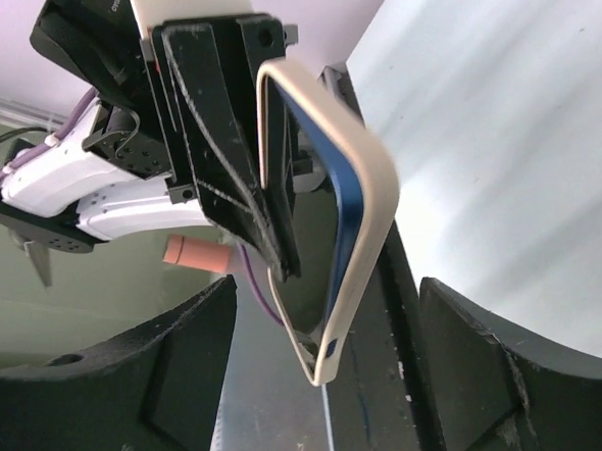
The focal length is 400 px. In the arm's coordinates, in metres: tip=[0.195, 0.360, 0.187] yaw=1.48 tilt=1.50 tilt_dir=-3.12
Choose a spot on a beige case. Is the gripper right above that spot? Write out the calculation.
Beige case: pixel (372, 164)
Going straight down, the gripper lands at: (579, 351)
Gap right in the picture ~ 0.058 m (measured parallel to the ground, though from here the point appears left of the landing spot)
Gap up in the picture ~ 0.004 m
Picture right, in the arm's axes = (cos(yaw), sin(yaw)) = (cos(1.48), sin(1.48)) = (0.091, 0.996)
Picture up, in the arm's axes = (-sin(yaw), cos(yaw)) = (-0.996, 0.091)
Move = gap right * picture right + gap up * picture up = 0.058 * (0.091, 0.996) + 0.004 * (-0.996, 0.091) = (0.001, 0.058) m
Goal = tip + move = (0.195, 0.360) + (0.001, 0.058) = (0.196, 0.418) m
Distance to move = sqrt(0.001**2 + 0.058**2) = 0.058 m
Lined up (within 0.02 m)? 0.058 >= 0.02, so no
